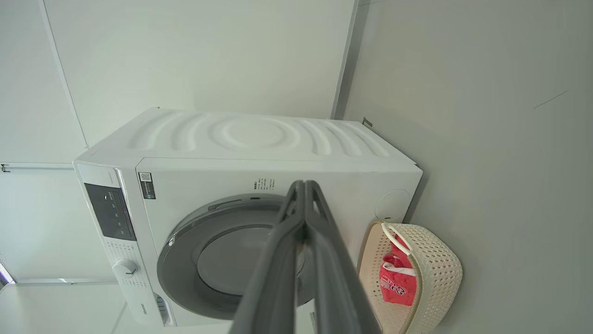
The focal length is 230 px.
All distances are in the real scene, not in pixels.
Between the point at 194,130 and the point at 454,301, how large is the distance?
701mm

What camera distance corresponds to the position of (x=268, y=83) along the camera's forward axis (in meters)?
0.889

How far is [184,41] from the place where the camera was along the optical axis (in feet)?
2.514

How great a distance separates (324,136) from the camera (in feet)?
2.121

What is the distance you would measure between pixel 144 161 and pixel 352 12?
2.782ft

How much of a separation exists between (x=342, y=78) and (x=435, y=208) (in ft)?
2.122

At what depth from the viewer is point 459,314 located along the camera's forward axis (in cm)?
45.8

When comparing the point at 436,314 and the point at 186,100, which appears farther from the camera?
the point at 186,100

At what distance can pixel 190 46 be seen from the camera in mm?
774

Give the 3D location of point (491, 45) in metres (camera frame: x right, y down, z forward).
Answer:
(0.361, -0.216, 0.396)

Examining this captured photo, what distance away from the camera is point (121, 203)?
0.449 m

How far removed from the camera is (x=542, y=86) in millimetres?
319

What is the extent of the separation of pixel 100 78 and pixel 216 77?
0.388 metres

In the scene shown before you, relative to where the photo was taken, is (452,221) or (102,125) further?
(102,125)

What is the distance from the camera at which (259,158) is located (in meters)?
0.496

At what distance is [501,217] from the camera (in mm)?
390

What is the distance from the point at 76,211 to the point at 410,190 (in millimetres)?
1297

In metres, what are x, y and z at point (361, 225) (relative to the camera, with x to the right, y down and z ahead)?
(0.175, 0.154, 0.580)

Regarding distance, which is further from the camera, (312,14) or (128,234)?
(312,14)

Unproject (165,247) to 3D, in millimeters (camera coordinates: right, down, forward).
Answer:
(-278, 182, 499)

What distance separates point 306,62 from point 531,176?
75.9 cm
